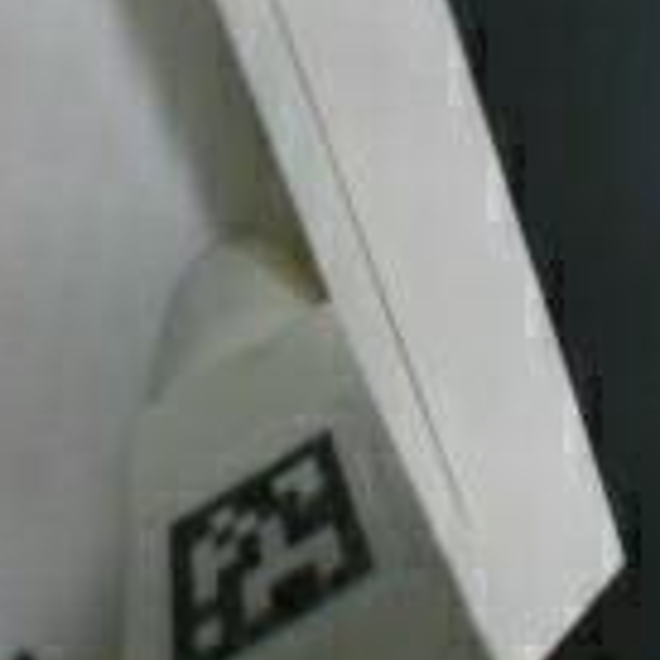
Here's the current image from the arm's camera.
### Work out how far the point at (363, 334) is from the camera's viewpoint.
11.9 centimeters

### Which one is deeper in the image, the point at (233, 127) or the point at (354, 556)?
The point at (233, 127)

### Measured from the camera, is the point at (339, 440) farther than the point at (537, 498)? (yes/no)
No

### What distance is the point at (238, 228) from the camera at?
14.1 centimeters

### does the point at (146, 209) sit further than 6.5 centimeters away from the lens
(yes/no)
Yes

### Estimate the distance that separates the point at (233, 127) and the point at (238, 228).
1.1 centimeters

